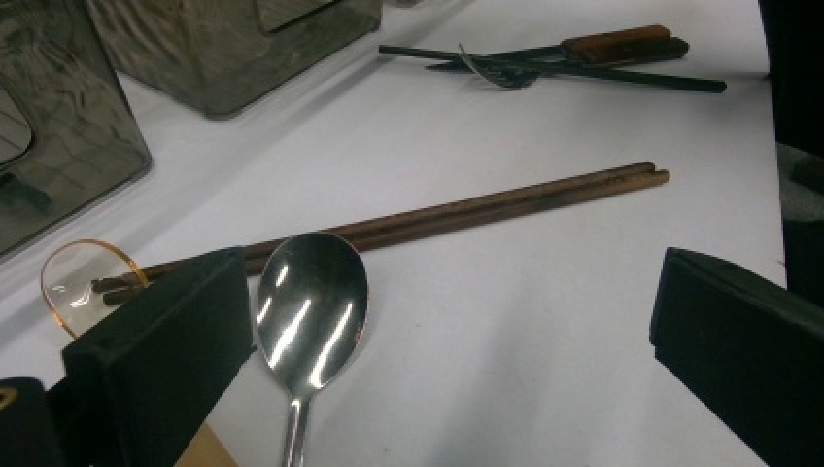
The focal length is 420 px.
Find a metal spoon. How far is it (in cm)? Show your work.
Position in the image: (313, 292)
Edges: (261, 350), (352, 350)
Span in pixels = 352 − 261 = 91 px
True span ≈ 2.8 cm
Depth = focal length × true span / span in pixels = 420 × 2.8 / 91 = 12.9 cm
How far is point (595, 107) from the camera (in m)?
0.260
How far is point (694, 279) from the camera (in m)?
0.074
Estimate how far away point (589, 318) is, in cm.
16.1
